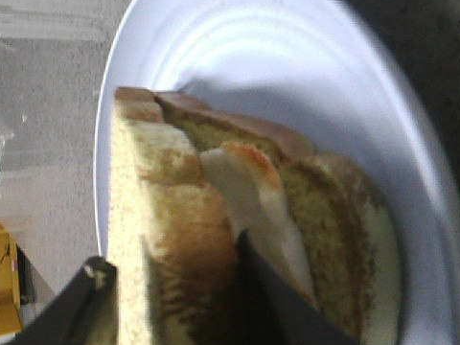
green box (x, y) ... green box not visible
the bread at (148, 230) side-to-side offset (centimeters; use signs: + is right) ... -0.6
